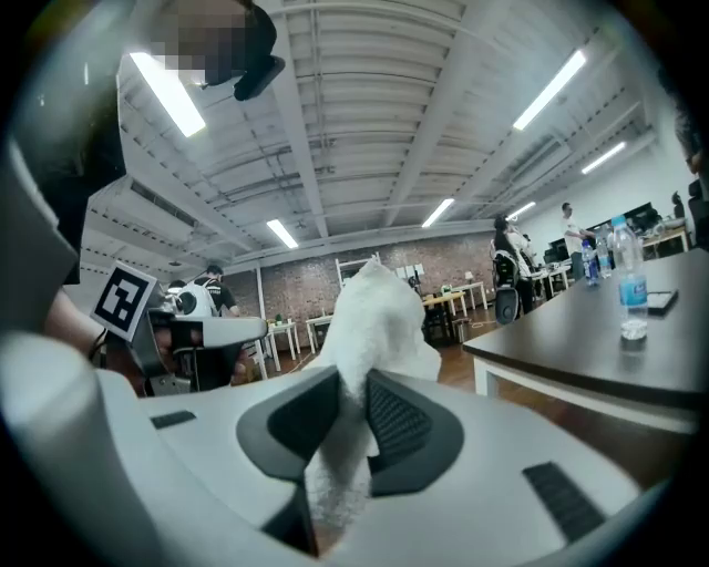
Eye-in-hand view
Checking: how far is pixel x=453, y=306 from my camera right now? Report lengths in feet.
Somewhere near 12.7 feet.

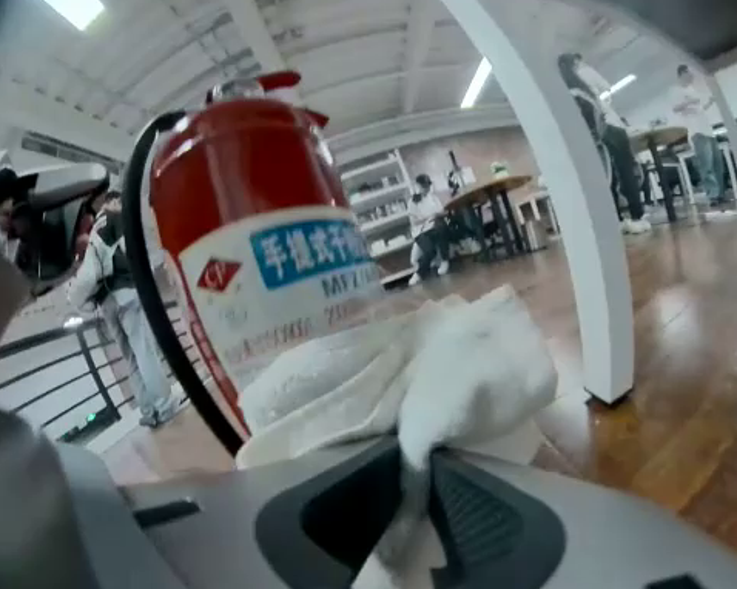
Checking: how far is pixel x=611, y=332 from my camera right now? Report lengths in feet.
Somewhere near 0.6 feet.

